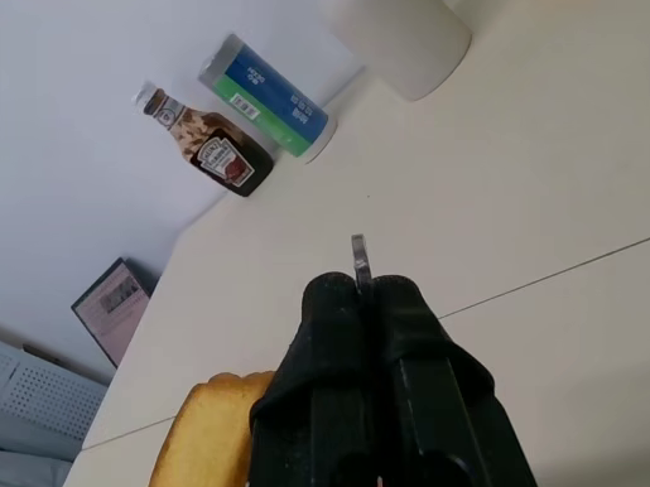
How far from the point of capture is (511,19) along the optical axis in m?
0.378

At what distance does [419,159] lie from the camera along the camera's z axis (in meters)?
0.365

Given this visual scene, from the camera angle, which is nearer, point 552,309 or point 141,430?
point 552,309

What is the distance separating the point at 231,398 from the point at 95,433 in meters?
0.376

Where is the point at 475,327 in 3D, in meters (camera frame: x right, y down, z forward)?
(0.070, 0.039, 0.234)

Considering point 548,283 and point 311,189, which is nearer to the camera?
point 548,283

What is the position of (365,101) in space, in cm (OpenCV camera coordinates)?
(4.2, -14.7, 52.6)

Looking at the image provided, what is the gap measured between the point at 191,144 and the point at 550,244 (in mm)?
484

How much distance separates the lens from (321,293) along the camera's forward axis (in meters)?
0.086

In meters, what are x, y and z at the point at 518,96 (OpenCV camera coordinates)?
(0.119, -0.091, 0.315)

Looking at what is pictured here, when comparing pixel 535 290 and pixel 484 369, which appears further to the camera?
pixel 535 290

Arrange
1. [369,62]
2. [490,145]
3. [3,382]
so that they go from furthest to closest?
[3,382]
[369,62]
[490,145]

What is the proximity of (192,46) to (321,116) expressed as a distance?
198 millimetres

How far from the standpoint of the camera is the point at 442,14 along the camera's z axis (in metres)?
0.392

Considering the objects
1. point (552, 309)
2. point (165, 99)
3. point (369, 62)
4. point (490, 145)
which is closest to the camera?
point (552, 309)

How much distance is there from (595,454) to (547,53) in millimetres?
248

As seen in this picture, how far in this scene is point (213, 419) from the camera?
13.14 inches

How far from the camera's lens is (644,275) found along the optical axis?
0.185 m

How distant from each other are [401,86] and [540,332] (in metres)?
0.271

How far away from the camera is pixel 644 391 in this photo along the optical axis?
0.530 ft

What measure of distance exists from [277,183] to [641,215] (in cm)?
44.0

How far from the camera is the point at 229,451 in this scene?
297mm

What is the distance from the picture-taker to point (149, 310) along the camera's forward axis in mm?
733
